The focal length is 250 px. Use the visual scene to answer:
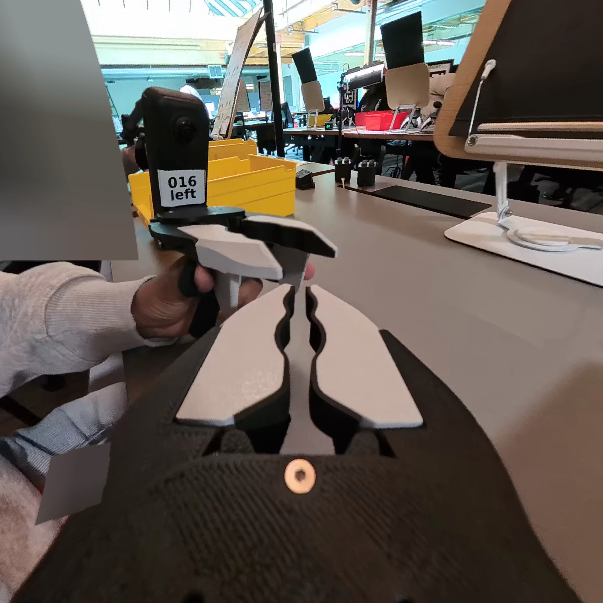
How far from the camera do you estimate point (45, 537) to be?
0.191 metres

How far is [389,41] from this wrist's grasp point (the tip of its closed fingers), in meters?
2.220

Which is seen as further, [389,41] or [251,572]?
[389,41]

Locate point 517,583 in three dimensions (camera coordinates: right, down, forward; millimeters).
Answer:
(33, 43, 39)

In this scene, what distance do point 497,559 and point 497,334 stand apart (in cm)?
26.4

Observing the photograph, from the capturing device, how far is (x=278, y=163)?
1.816 feet

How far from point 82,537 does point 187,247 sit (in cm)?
13.7

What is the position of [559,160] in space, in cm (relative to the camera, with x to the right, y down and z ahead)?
(28.1, -15.3, 27.5)

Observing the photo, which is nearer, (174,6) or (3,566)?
(3,566)

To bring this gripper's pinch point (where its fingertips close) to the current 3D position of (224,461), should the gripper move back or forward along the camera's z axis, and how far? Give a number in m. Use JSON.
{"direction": "back", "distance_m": 0.093}

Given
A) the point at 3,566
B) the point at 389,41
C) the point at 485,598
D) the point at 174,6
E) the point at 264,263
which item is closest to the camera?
the point at 485,598

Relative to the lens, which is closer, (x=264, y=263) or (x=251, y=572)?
(x=251, y=572)

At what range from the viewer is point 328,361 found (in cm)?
8.2

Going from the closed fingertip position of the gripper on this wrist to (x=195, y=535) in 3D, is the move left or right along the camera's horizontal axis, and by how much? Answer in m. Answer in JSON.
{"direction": "left", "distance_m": 0.018}

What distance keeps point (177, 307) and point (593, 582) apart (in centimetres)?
29.7

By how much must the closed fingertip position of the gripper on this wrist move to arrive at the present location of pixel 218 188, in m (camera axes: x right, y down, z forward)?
(-0.143, -0.187, 0.290)

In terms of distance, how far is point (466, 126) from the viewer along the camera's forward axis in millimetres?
338

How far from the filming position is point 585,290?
291 mm

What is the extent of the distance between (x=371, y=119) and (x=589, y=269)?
2.344 m

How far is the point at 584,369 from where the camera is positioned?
0.694ft

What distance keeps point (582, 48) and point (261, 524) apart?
47.2cm

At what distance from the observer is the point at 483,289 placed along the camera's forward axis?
1.011 feet

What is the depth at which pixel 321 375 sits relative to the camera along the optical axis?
77 millimetres

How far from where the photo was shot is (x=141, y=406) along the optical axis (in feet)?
0.220

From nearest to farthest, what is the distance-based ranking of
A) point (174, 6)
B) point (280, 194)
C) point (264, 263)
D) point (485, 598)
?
point (485, 598) → point (264, 263) → point (280, 194) → point (174, 6)

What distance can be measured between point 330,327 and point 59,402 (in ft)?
4.814

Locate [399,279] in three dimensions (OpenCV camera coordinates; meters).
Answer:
(0.130, -0.029, 0.336)
